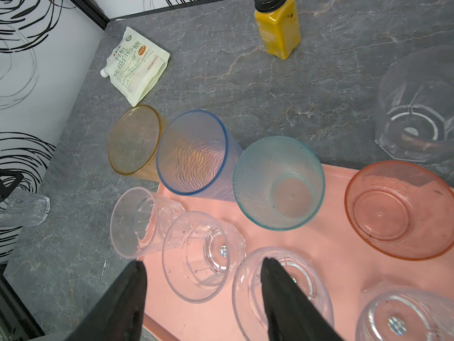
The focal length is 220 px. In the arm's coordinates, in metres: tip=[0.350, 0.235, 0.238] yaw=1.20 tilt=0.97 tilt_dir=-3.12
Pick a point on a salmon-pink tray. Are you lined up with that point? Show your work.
Salmon-pink tray: pixel (351, 266)
Where the gripper would land if it went straight down: (288, 251)
Offset right in the picture ≈ 0.064 m
Offset up in the picture ≈ -0.013 m
Picture right, in the arm's axes = (cos(yaw), sin(yaw)) = (cos(1.20), sin(1.20)) = (0.362, 0.932)
Picture up, in the arm's axes = (-sin(yaw), cos(yaw)) = (-0.932, 0.362)
Move = offset right × picture right + offset up × picture up = 0.064 × (0.362, 0.932) + (-0.013) × (-0.932, 0.362) = (0.035, 0.055) m
New position = tip + move = (0.350, 0.235) + (0.035, 0.055) = (0.385, 0.290) m
Length of the move = √(0.035² + 0.055²) = 0.065 m
Lined up (within 0.02 m)? 0.065 ≥ 0.02, so no
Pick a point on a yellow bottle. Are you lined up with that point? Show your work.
Yellow bottle: pixel (276, 8)
Where the gripper would land if it went straight down: (288, 251)
Offset right in the picture ≈ 0.042 m, after correcting for the viewing angle (in raw pixels, the point is left of the landing spot)
Offset up in the picture ≈ 0.265 m
Picture right, in the arm's axes = (cos(yaw), sin(yaw)) = (cos(1.20), sin(1.20)) = (0.362, 0.932)
Picture up, in the arm's axes = (-sin(yaw), cos(yaw)) = (-0.932, 0.362)
Move = offset right × picture right + offset up × picture up = 0.042 × (0.362, 0.932) + 0.265 × (-0.932, 0.362) = (-0.232, 0.135) m
New position = tip + move = (0.350, 0.235) + (-0.232, 0.135) = (0.118, 0.370) m
Length of the move = √((-0.232)² + 0.135²) = 0.268 m
Lined up (within 0.02 m)? 0.268 ≥ 0.02, so no
